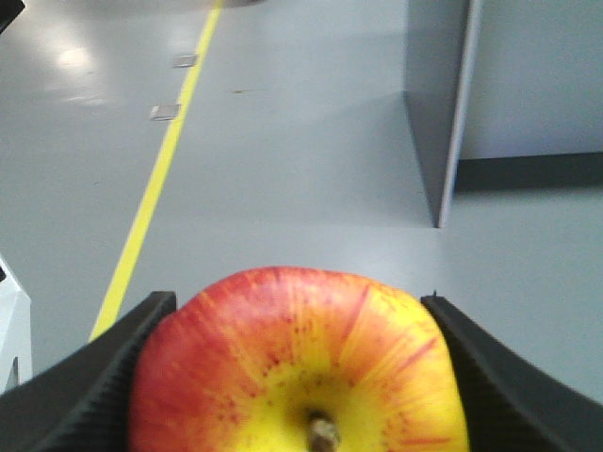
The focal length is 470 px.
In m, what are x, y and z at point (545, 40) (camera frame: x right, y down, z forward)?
(0.698, -0.489, 1.346)

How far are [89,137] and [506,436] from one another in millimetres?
2235

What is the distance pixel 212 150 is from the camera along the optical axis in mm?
1895

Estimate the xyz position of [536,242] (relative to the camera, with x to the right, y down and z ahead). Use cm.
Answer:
(69.9, 9.6, 139.5)

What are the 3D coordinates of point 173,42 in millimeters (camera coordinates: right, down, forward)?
(-709, -933, 2604)

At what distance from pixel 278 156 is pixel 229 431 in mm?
1748

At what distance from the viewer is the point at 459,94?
3.724 feet

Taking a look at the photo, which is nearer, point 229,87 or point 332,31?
point 229,87

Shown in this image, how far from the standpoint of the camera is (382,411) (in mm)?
92

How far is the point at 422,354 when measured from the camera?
9.6 cm

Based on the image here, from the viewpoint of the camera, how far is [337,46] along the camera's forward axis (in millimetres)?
2366

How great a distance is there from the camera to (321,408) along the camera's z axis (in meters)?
0.09

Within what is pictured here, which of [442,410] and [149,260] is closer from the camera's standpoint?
[442,410]

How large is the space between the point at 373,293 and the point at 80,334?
57.81 inches

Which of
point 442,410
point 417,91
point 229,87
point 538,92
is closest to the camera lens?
point 442,410

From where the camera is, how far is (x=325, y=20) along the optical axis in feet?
8.47

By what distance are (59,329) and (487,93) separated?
1.49 meters

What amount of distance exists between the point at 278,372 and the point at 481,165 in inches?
66.76

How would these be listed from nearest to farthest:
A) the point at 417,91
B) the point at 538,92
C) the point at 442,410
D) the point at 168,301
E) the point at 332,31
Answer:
the point at 442,410, the point at 168,301, the point at 538,92, the point at 417,91, the point at 332,31

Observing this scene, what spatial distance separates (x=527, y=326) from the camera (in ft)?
3.99

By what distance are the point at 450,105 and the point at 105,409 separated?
1.24 meters

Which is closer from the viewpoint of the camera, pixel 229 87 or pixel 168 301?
pixel 168 301

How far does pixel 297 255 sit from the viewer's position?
1467 millimetres
